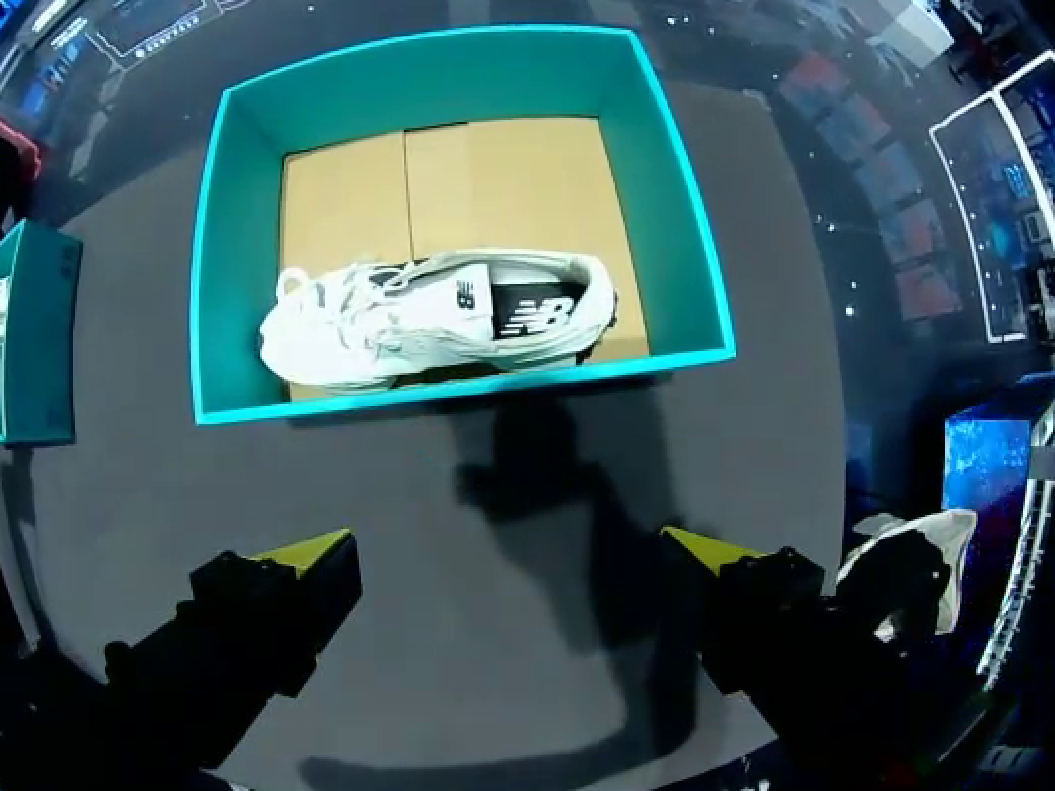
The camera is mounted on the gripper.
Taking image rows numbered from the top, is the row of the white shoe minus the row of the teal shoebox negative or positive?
positive
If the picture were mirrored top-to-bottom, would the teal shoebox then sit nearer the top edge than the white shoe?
no
